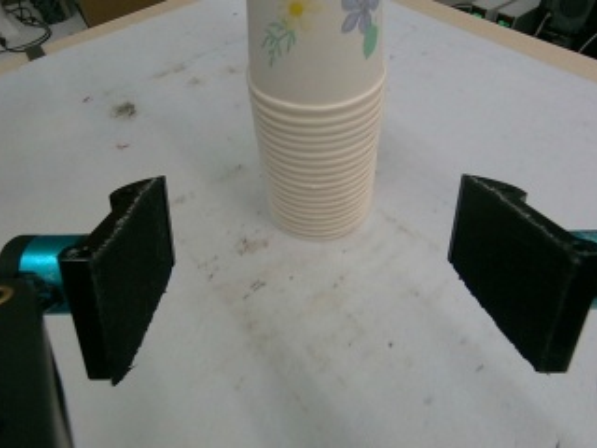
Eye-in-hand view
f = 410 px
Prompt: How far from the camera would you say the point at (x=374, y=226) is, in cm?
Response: Roughly 27.0 cm from the viewpoint.

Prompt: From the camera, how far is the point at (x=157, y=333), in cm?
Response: 22.9 cm.

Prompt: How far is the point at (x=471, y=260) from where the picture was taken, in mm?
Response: I'd say 105 mm.

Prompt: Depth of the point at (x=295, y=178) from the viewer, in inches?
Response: Maybe 9.0 in.

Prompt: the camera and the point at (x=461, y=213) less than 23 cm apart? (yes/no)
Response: Yes

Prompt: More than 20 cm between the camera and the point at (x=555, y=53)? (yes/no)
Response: Yes

